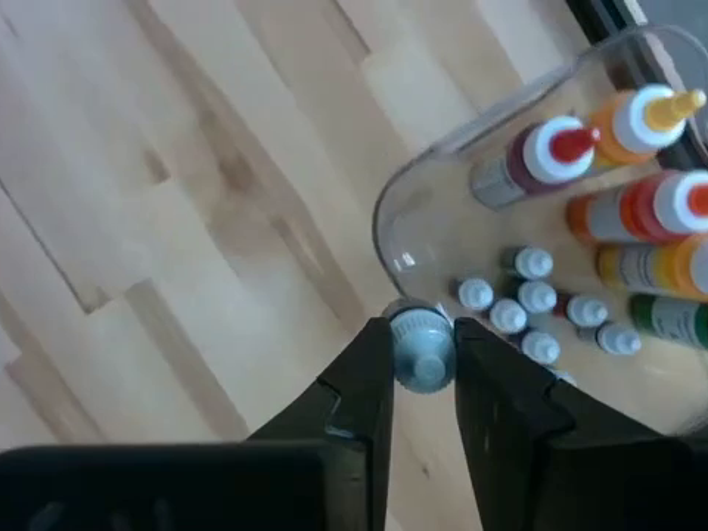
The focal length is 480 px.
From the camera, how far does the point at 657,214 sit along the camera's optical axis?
0.222 meters

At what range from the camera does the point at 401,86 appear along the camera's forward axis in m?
0.302

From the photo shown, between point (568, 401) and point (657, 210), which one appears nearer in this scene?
point (568, 401)

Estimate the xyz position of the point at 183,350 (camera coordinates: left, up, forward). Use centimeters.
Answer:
(10.4, -5.2, 30.2)

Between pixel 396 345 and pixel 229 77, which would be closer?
pixel 396 345

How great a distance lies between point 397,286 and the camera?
0.304 m

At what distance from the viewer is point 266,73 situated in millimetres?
300

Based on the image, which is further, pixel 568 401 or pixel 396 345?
pixel 396 345

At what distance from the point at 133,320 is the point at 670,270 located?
1.004ft

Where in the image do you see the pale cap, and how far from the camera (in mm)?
(422, 338), 102 mm

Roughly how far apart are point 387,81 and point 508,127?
0.273ft

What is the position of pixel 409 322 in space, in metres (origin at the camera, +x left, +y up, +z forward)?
(-0.013, -0.013, 0.107)

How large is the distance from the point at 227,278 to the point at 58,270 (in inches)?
3.97

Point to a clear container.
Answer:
(435, 221)

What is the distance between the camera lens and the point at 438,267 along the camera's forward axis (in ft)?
0.999

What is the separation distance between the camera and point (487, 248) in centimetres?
30.5

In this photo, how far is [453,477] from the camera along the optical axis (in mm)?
307

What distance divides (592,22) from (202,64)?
0.819 feet

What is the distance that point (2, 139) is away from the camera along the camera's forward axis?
0.975 ft
